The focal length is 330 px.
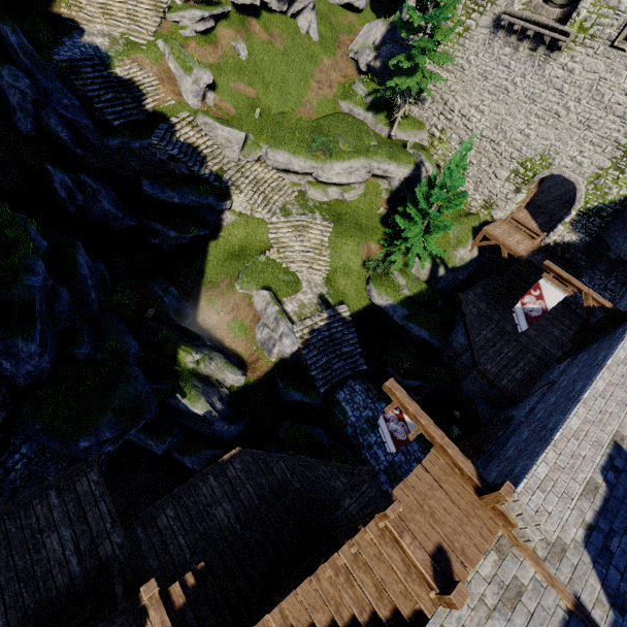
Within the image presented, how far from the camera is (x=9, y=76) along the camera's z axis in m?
14.1

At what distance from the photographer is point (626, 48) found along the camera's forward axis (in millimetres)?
16485

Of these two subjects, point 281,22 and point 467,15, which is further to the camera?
point 281,22

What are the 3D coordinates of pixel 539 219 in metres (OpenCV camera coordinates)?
(16.22, -6.79, 23.93)

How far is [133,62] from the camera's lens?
18.7 m

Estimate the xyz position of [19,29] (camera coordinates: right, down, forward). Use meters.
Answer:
(-13.81, -13.32, 15.02)

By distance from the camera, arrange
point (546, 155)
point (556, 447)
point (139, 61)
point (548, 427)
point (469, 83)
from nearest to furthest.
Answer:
1. point (556, 447)
2. point (548, 427)
3. point (139, 61)
4. point (546, 155)
5. point (469, 83)

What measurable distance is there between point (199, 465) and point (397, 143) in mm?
24531

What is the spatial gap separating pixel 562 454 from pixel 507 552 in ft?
8.23

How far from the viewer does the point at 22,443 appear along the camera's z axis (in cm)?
1097

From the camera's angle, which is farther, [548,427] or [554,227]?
[554,227]

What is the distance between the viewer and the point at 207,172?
19.4 meters

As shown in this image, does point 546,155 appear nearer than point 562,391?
No

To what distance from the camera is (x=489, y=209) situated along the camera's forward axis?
954 inches

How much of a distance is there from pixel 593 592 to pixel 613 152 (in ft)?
70.3

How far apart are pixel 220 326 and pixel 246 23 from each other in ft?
68.0

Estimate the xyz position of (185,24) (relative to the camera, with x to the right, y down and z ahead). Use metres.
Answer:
(-8.01, -18.01, 20.14)

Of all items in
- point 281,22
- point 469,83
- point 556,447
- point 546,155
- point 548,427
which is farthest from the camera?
point 281,22

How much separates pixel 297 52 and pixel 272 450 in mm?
27732

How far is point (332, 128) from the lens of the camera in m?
23.8

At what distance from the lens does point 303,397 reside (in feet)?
59.5

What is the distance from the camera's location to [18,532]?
862 centimetres

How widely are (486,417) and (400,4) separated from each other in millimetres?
37795
